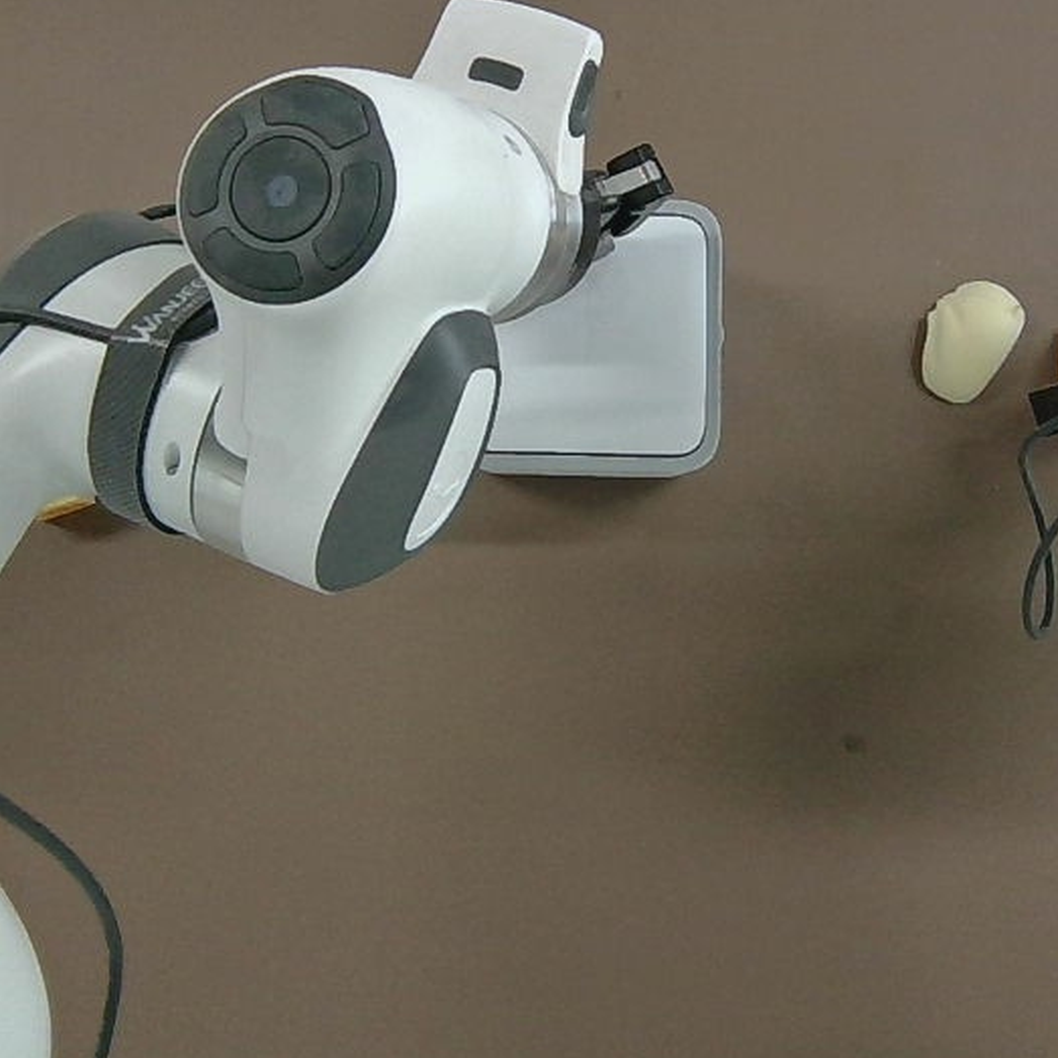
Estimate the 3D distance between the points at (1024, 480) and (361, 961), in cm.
49.1
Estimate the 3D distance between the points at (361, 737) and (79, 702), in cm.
17.4
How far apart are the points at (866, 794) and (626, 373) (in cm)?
31.3
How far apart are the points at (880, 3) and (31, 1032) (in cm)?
76.3
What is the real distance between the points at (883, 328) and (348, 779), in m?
0.435
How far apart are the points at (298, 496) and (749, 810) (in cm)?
49.1
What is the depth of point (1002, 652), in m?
0.858
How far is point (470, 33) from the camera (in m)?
0.560
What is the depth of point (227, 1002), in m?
0.822
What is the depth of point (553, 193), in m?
0.536
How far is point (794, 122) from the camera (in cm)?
90.0
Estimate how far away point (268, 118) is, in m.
0.424
